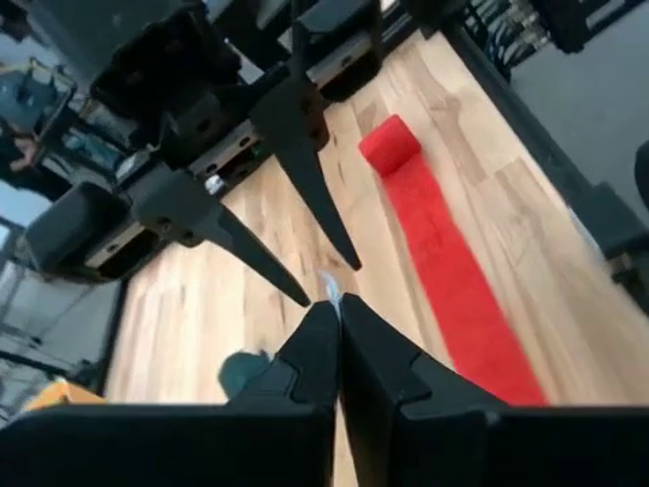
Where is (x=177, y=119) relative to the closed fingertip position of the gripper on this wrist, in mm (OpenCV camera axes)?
(-64, -72, 71)

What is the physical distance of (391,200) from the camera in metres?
0.468

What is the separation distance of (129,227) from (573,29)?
2.130ft

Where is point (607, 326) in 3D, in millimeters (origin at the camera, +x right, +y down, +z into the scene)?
(176, 52, 284)

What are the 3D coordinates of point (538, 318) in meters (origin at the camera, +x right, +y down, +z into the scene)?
(0.148, 0.052, 0.313)

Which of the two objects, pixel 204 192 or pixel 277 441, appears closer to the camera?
pixel 277 441

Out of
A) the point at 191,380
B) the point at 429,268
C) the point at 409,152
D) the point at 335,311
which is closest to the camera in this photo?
the point at 335,311

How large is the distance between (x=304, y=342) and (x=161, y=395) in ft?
1.952

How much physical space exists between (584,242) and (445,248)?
107mm

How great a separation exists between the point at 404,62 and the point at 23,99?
399.4 cm

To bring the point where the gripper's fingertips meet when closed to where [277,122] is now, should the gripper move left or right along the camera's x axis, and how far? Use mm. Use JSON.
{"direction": "left", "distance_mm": 22}

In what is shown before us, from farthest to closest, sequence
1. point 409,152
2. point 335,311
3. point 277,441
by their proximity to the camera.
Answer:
point 409,152, point 335,311, point 277,441

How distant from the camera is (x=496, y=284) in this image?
0.347 metres

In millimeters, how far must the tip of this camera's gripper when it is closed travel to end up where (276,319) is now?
407

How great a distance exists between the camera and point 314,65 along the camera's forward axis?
199mm

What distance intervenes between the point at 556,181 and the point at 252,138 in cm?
26.3

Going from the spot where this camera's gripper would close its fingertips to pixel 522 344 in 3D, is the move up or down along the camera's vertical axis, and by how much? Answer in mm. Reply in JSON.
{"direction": "down", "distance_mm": 50}

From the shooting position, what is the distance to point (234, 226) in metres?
0.183

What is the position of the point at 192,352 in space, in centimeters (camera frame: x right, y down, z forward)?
(-18.3, 15.1, 59.4)

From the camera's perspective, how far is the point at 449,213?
16.22 inches

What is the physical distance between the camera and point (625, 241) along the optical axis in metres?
0.252

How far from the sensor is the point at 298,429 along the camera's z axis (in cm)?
3.4

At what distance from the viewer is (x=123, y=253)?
0.207 meters

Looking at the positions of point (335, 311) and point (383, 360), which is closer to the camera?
point (383, 360)

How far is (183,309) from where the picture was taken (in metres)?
0.673

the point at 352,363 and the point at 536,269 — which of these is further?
the point at 536,269

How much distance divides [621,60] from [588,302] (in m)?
1.419
